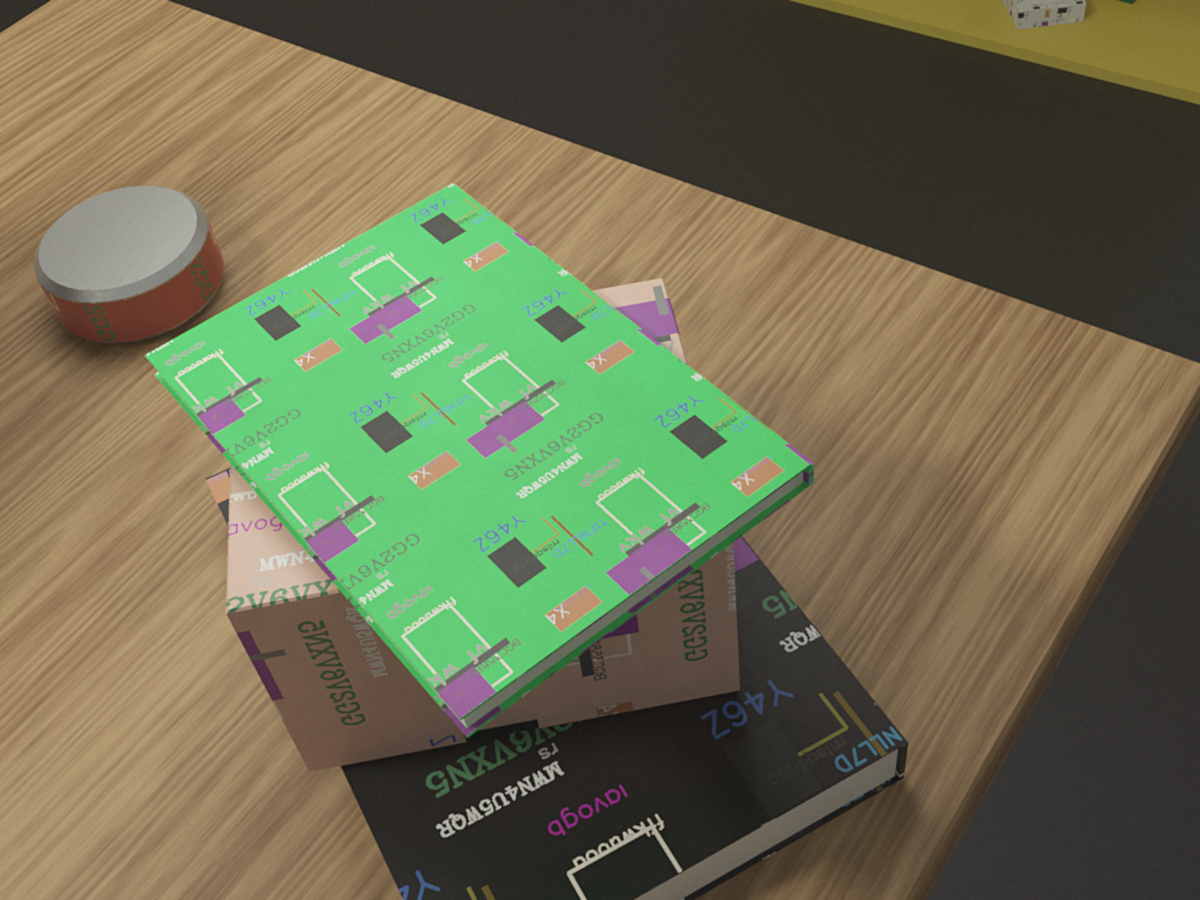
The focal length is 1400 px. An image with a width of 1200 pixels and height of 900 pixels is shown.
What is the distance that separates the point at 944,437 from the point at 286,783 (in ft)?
0.98

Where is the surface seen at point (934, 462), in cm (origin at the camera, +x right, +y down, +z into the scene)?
(13.8, 0.5, 57.8)

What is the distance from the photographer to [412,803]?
471mm

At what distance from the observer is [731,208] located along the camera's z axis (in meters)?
0.70

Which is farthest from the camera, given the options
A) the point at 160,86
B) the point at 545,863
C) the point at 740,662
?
the point at 160,86

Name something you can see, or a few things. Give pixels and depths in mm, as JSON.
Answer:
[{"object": "book", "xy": [476, 447], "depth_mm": 428}]

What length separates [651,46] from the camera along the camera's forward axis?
6.121ft

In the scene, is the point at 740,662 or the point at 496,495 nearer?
the point at 496,495

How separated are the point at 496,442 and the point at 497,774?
0.12m

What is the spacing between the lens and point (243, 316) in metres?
0.48

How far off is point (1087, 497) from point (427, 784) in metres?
0.28

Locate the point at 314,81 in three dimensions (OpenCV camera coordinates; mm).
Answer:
(-166, -214, 810)

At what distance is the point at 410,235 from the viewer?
49.9 cm

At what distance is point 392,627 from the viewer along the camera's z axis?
0.39 meters

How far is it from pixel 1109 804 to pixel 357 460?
2.860ft

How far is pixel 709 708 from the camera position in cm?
48.3

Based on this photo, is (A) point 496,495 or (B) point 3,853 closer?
(A) point 496,495

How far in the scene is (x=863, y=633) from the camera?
0.53 m
